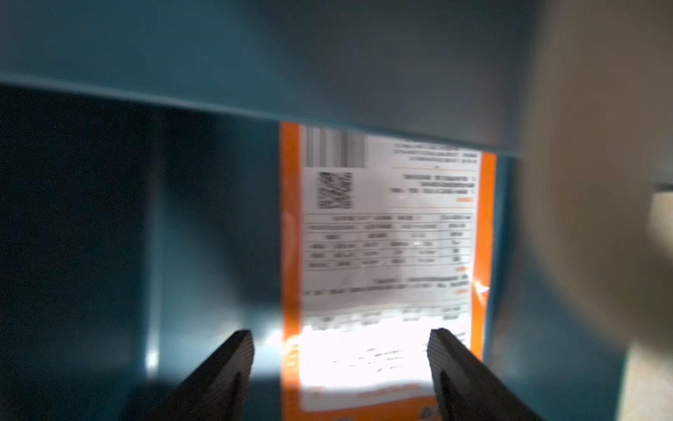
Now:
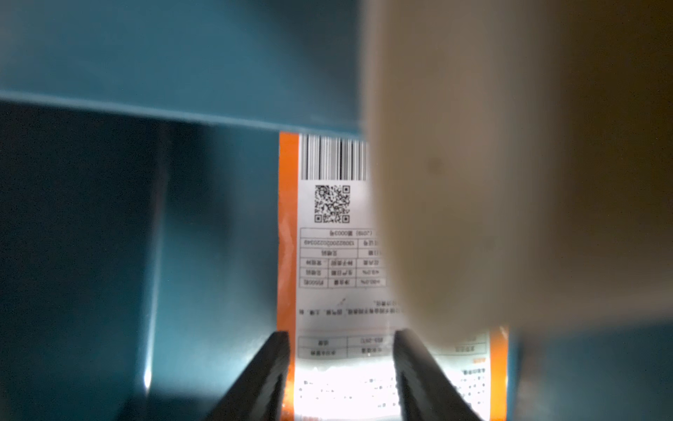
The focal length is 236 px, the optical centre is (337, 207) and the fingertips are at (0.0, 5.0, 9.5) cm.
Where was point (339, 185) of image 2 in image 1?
[341, 172]
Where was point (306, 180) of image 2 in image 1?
[309, 167]
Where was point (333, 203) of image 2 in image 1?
[336, 189]
